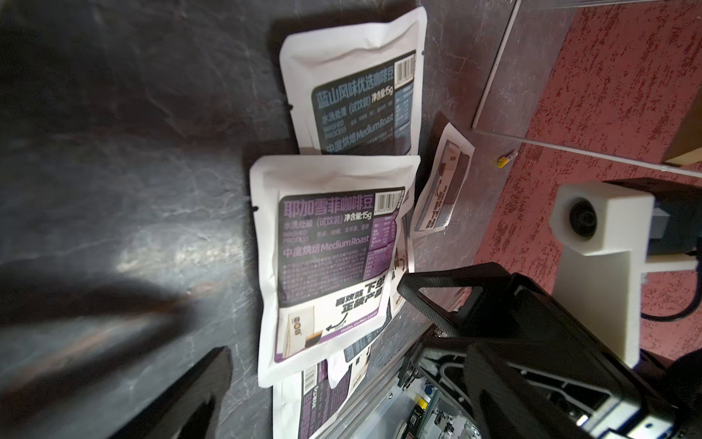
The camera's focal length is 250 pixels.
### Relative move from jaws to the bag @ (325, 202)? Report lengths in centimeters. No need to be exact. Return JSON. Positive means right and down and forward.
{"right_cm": -1, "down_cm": -4, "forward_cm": 5}

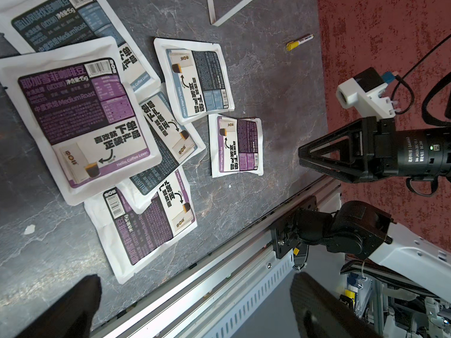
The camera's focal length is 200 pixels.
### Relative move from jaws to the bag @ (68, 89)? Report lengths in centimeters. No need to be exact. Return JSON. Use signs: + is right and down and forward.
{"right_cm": -11, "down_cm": -7, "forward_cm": 13}

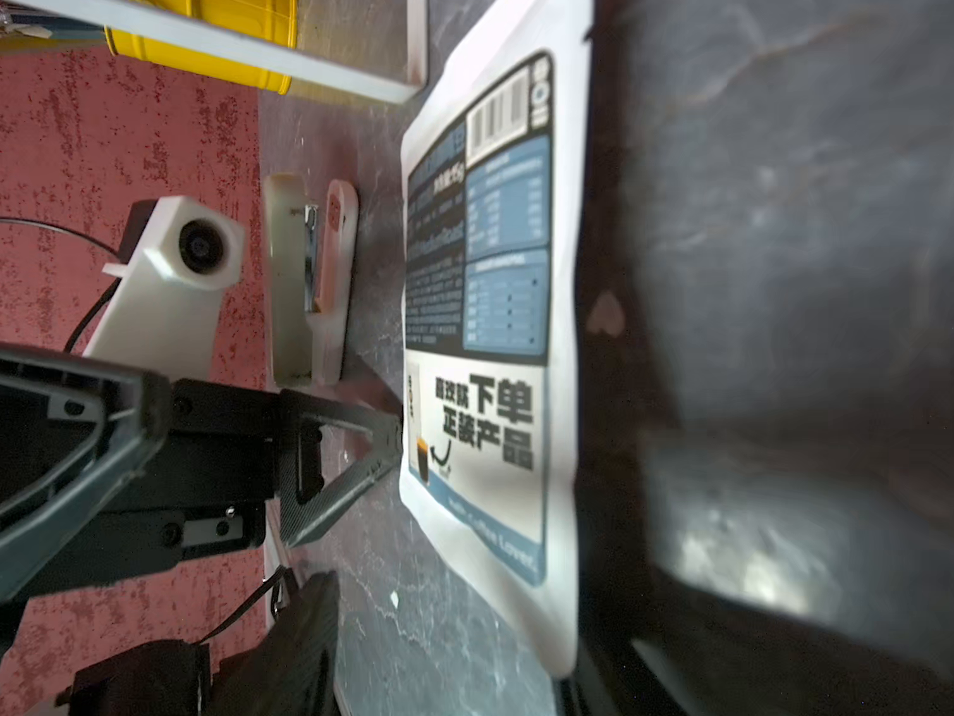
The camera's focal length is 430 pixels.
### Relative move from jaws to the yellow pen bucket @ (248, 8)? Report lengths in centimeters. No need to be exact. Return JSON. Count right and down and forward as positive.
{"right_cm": -13, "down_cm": -16, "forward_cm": 29}

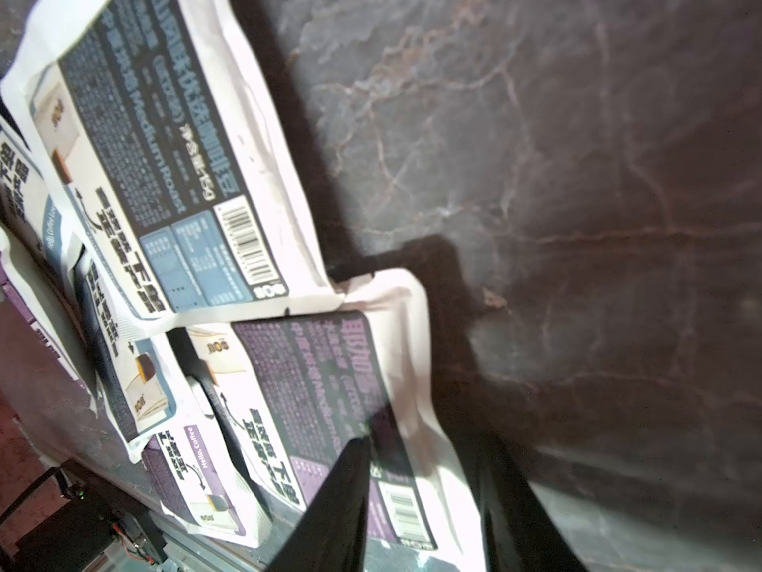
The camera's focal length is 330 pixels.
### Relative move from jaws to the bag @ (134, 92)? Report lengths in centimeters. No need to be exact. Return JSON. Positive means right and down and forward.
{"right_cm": -8, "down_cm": -9, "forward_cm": 3}

